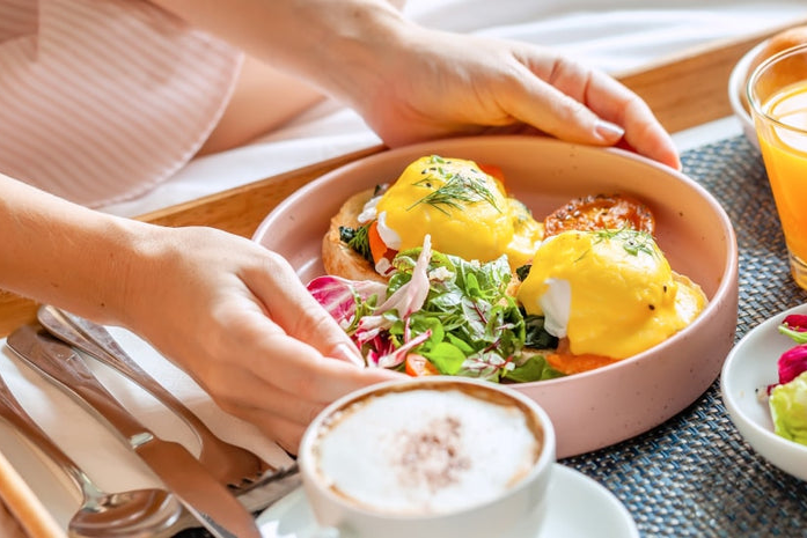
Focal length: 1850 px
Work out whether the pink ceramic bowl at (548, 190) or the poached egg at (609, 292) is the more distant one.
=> The pink ceramic bowl
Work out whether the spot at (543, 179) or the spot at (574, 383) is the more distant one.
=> The spot at (543, 179)
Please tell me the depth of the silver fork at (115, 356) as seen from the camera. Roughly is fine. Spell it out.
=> Eighty-three centimetres
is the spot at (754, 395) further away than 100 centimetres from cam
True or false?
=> False
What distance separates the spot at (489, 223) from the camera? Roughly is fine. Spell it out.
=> Eighty-three centimetres
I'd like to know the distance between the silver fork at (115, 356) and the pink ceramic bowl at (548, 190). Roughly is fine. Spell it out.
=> Twenty-three centimetres
